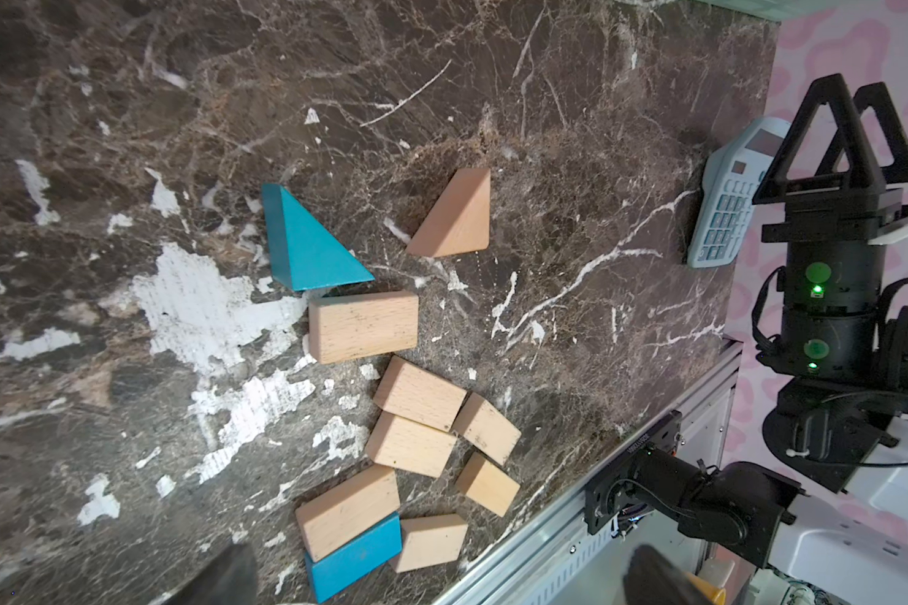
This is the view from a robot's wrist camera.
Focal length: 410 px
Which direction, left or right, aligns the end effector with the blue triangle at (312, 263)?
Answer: Confirmed: left.
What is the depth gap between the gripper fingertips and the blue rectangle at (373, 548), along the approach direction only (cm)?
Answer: Roughly 11.5cm ahead of the tips.
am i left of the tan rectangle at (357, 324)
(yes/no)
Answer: No.
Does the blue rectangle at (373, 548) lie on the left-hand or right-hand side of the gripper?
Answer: The answer is left.
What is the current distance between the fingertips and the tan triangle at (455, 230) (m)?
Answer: That's about 0.162m.
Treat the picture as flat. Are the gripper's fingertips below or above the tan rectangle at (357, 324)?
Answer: The gripper's fingertips appear below the tan rectangle at (357, 324) in the picture.
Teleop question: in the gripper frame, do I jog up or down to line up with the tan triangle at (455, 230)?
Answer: The gripper should go up.
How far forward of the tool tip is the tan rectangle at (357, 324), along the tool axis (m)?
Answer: About 0.132m along the axis.
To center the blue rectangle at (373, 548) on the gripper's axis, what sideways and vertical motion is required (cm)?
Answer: It's 4.2cm to the left and 14.5cm down.
